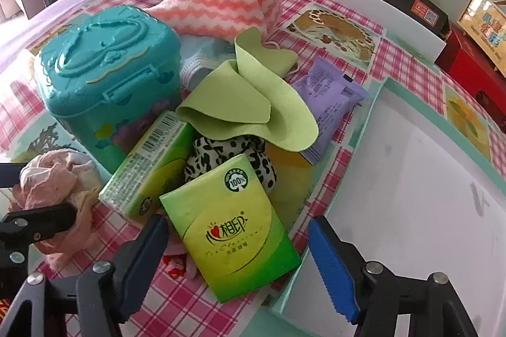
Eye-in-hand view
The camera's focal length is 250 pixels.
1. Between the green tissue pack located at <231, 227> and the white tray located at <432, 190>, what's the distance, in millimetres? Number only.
194
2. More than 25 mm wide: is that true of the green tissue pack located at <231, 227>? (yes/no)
Yes.
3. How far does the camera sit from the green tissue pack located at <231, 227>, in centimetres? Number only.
10.9
